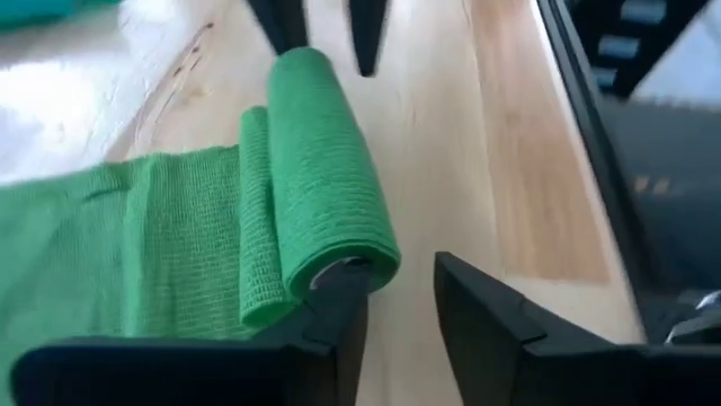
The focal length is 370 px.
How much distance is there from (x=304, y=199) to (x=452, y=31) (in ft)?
0.68

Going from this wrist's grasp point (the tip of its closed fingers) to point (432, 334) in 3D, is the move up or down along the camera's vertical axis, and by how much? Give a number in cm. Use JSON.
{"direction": "down", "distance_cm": 3.0}

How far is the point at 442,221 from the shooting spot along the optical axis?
16.9 cm

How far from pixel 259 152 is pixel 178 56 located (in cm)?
12.7

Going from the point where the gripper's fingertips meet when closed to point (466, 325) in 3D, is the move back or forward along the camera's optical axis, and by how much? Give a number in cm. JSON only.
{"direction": "back", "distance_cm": 3.1}

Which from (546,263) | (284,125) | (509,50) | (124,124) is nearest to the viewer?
(284,125)

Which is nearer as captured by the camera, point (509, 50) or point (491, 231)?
point (491, 231)

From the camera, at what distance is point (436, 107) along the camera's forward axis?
0.693ft

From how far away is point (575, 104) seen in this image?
8.51 inches

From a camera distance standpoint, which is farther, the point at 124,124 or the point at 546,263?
the point at 124,124

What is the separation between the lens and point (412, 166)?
0.610 ft

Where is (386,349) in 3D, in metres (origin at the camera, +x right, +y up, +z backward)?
(0.009, -0.053, -0.136)

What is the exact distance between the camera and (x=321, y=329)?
6.2 cm

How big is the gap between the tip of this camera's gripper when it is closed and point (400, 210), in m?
0.06

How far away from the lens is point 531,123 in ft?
0.68

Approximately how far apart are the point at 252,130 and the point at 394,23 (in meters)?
0.16

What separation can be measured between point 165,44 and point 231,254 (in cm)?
16.3

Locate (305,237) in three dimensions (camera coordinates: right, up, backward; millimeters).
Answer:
(-16, -9, -100)

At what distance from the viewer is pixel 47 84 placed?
0.20m

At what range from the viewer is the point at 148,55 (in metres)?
0.22

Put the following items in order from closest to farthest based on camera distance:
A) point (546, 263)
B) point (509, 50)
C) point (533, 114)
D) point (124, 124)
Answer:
point (546, 263)
point (124, 124)
point (533, 114)
point (509, 50)

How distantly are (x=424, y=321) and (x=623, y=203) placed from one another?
121mm

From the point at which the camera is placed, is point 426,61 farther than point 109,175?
Yes

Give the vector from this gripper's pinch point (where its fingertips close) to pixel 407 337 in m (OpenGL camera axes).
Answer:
(0.007, -0.031, -0.029)

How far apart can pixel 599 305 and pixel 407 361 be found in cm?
8.5

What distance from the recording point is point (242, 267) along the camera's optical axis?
12.0 centimetres

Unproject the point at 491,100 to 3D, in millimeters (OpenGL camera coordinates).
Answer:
(77, 63, -217)
